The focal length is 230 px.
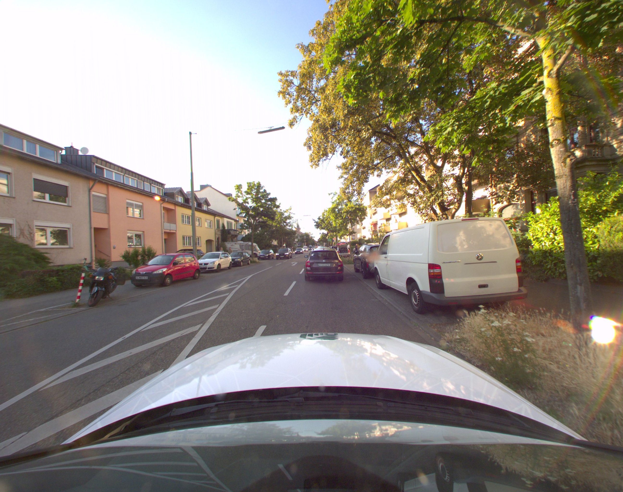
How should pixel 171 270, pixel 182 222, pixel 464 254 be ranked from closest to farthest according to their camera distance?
pixel 464 254 < pixel 171 270 < pixel 182 222

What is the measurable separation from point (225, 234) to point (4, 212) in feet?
99.6

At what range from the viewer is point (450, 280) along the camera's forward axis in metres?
4.41

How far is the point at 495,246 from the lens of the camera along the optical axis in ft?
14.7

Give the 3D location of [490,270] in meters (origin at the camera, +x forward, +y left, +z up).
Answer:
(4.40, -3.30, -0.49)

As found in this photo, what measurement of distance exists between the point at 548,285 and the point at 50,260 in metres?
22.8

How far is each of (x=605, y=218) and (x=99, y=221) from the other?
29307 mm

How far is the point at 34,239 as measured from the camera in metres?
15.3

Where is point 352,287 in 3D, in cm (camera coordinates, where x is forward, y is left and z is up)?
(857, -137, -157)

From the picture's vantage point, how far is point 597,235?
18.2ft

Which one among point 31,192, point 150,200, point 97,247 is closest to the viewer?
point 31,192

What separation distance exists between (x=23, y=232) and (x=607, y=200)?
1069 inches

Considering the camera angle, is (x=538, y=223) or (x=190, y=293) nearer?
(x=538, y=223)

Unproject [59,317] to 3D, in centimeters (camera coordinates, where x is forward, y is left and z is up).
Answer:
(619, 681, -191)

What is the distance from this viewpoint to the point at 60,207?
16914 millimetres

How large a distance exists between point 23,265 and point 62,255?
6.28 metres

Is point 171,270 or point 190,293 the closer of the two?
point 190,293

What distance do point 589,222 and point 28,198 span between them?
1071 inches

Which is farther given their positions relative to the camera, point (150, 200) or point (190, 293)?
point (150, 200)

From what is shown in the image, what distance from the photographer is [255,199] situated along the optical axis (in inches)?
1052

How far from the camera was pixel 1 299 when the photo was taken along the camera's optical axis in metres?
8.53

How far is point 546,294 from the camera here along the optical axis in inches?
226

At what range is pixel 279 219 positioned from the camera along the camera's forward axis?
40.4m
